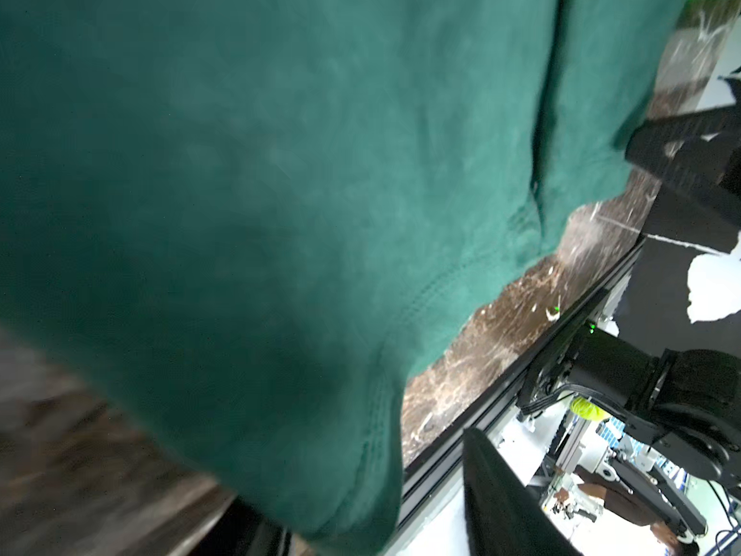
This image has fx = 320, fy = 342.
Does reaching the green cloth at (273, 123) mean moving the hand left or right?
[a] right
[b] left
b
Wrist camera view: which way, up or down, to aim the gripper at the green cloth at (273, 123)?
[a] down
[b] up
b
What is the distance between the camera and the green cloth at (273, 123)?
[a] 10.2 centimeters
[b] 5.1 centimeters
b
